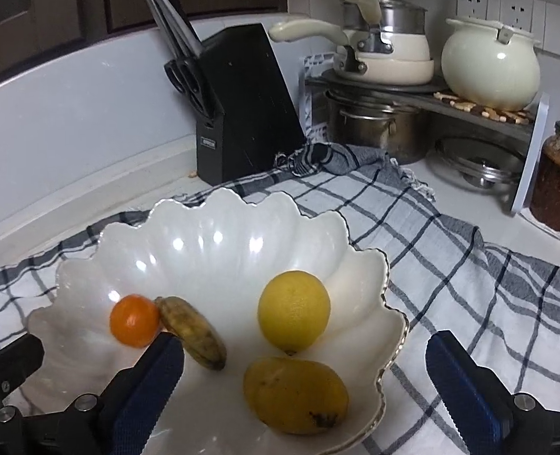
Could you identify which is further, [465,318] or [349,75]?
[349,75]

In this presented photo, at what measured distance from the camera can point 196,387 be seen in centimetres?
21.8

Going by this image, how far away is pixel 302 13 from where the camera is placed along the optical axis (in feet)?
1.795

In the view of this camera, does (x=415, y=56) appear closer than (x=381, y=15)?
No

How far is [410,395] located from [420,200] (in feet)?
0.841

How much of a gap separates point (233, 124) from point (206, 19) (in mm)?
232

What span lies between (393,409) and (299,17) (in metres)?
0.634

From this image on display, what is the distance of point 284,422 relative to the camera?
0.543 feet

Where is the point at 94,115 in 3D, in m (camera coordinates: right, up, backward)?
(-0.272, 0.165, -0.399)

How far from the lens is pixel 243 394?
7.81 inches

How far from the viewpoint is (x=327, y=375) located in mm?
175

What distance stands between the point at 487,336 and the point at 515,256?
11.9cm

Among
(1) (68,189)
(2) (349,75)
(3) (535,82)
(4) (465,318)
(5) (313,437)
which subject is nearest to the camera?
(5) (313,437)

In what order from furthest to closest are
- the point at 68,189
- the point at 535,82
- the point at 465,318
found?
the point at 68,189 → the point at 535,82 → the point at 465,318

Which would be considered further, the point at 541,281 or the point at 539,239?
the point at 539,239

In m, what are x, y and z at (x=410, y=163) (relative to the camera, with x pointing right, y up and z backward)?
(0.221, 0.111, -0.515)

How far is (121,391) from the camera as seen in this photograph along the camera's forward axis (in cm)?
7.3

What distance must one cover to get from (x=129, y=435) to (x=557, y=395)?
0.299 meters

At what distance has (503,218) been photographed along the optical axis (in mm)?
379

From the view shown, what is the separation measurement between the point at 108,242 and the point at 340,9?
1.943ft

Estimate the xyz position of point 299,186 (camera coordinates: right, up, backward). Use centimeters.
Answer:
(2.7, 5.9, -46.5)

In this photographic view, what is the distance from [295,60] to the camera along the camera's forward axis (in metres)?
0.506

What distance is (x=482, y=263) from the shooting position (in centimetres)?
28.3
